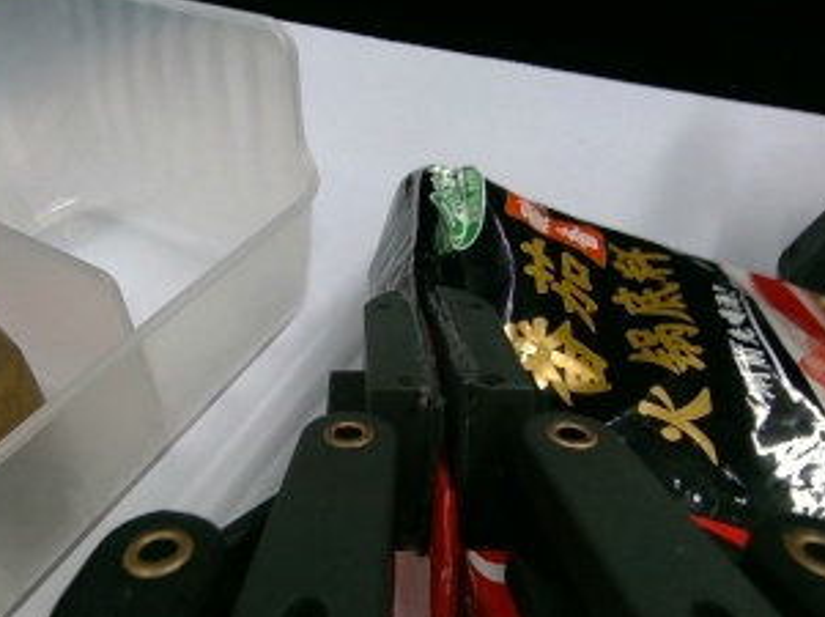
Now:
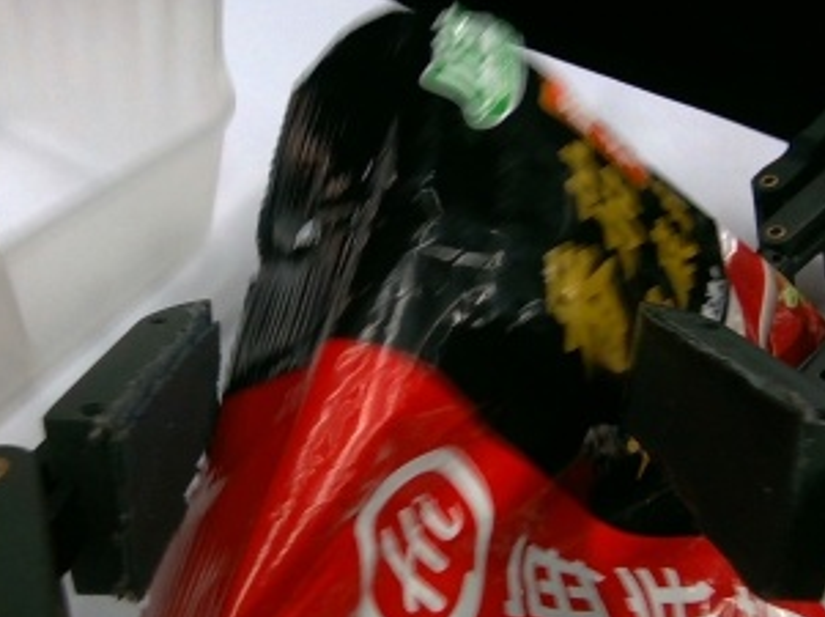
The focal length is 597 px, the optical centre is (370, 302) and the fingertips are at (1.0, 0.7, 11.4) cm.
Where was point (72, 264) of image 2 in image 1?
[194, 338]
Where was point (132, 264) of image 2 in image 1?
[243, 332]
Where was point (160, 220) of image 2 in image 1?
[264, 290]
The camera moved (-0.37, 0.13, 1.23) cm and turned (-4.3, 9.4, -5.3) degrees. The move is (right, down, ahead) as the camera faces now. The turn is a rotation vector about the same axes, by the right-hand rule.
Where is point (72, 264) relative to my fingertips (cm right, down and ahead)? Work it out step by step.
Match in image 1: (194, 338)
Lens distortion: small
With the camera's turn undone = (194, 338) rotated by (4.3, -9.4, 5.3) degrees = (81, 272)
Disparity in x = 81 - 72 = 9 px, too small to triangulate
Depth ≈ 13.6 cm
Right of the camera = (x - centre x) * depth / focal length = (72 - 370) * 13.6 / 597 = -6.8 cm
Down from the camera = (y - centre y) * depth / focal length = (264 - 302) * 13.6 / 597 = -0.9 cm
Offset = (right, down, depth) - fingertips = (-6.8, -0.9, 13.6) - (1.0, 0.7, 11.4) = (-7.8, -1.6, 2.2) cm
Between the fingers? no
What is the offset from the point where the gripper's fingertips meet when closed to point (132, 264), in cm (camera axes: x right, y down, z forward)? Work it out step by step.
Match in image 1: (243, 332)
Lens distortion: small
With the camera's turn undone = (243, 332) rotated by (4.3, -9.4, 5.3) degrees = (136, 270)
Disparity in y = 270 - 264 = 6 px, too small to triangulate
Depth ≈ 16.3 cm
Right of the camera = (x - centre x) * depth / focal length = (132 - 370) * 16.3 / 597 = -6.5 cm
Down from the camera = (y - centre y) * depth / focal length = (264 - 302) * 16.3 / 597 = -1.0 cm
Offset = (right, down, depth) - fingertips = (-6.5, -1.0, 16.3) - (1.0, 0.7, 11.4) = (-7.5, -1.7, 4.9) cm
Between the fingers? no
